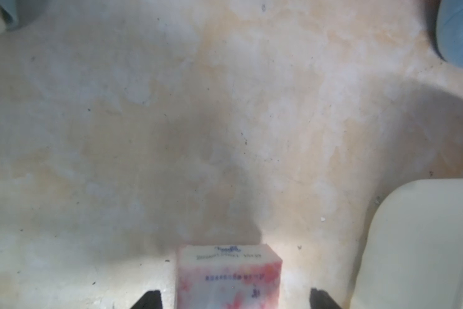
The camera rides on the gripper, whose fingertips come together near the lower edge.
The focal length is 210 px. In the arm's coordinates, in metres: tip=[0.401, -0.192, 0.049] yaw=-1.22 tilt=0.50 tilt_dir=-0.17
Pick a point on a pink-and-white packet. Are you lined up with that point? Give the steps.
Pink-and-white packet: pixel (229, 278)
Where the gripper would land: (240, 301)
Offset right in the picture ≈ -0.005 m
Offset up in the picture ≈ 0.010 m
Picture right, in the arm's axes = (cos(yaw), sin(yaw)) = (cos(-1.22), sin(-1.22)) = (0.344, -0.939)
Picture up, in the arm's axes = (-sin(yaw), cos(yaw)) = (0.939, 0.344)
Move = offset right × picture right + offset up × picture up = -0.005 × (0.344, -0.939) + 0.010 × (0.939, 0.344) = (0.008, 0.008) m
New position = tip + move = (0.401, -0.192) + (0.008, 0.008) = (0.409, -0.184) m
Distance to move = √(0.008² + 0.008²) = 0.011 m
Lined up (within 0.02 m)? 0.011 < 0.02, so yes
